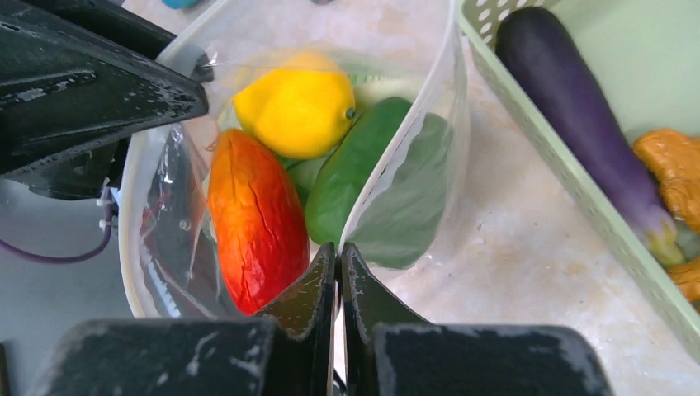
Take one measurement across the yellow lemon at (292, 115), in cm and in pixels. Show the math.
True span: about 6.2 cm
Endpoints: (258, 138), (348, 79)
Apparent span = sqrt((348 - 258)^2 + (138 - 79)^2) = 108 px
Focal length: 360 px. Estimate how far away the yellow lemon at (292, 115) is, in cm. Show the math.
Distance = focal length * true span / apparent span = 360 * 6.2 / 108 = 20.7 cm
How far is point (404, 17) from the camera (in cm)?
32.8
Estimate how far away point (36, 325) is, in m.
0.466
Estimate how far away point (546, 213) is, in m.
0.270
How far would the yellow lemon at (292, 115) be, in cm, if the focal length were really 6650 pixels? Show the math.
Distance = focal length * true span / apparent span = 6650 * 6.2 / 108 = 381.8 cm
